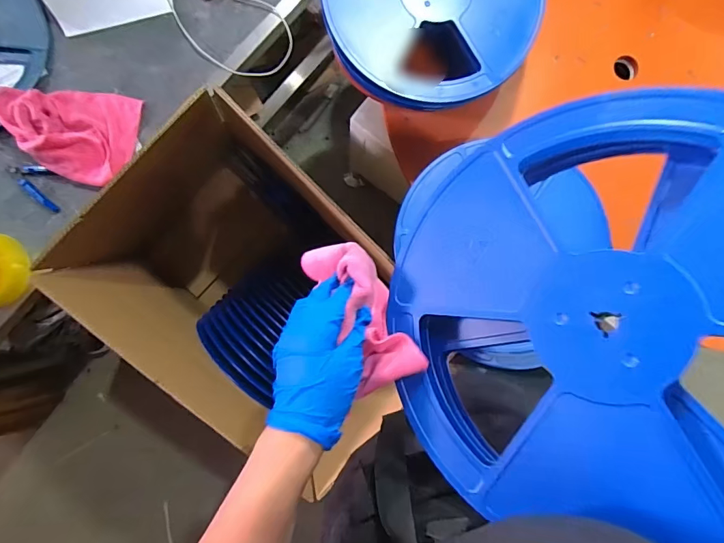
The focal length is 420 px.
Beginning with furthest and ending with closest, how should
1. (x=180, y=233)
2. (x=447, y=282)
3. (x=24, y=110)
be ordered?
(x=180, y=233) > (x=24, y=110) > (x=447, y=282)

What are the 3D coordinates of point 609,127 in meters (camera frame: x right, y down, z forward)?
(0.179, -0.104, 0.306)

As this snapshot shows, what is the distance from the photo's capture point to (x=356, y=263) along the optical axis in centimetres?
35.2

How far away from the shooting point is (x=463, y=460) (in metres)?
0.32

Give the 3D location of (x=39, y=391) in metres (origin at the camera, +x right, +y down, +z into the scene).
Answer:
(-0.810, 0.304, 1.038)

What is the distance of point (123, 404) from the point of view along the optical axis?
126.9cm

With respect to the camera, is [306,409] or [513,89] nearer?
[306,409]

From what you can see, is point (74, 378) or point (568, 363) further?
point (74, 378)

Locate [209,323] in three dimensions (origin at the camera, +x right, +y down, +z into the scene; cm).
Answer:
(-32.2, 11.1, 87.9)

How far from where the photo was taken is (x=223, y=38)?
792 millimetres

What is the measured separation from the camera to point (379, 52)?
603mm

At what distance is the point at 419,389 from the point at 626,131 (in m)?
0.24

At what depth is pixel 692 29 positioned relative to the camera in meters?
0.73

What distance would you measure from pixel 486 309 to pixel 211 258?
0.91 metres

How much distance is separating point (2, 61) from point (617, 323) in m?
1.04

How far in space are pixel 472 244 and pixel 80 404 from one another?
1312mm

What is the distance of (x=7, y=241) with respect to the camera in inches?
29.59

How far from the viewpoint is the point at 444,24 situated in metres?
0.61

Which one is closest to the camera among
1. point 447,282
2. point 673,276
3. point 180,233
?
point 673,276

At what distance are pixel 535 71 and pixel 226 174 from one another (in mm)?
730

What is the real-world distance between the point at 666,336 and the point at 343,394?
0.711 feet

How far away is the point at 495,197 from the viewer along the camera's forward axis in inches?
13.30

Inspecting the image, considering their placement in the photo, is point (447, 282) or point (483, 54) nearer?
point (447, 282)
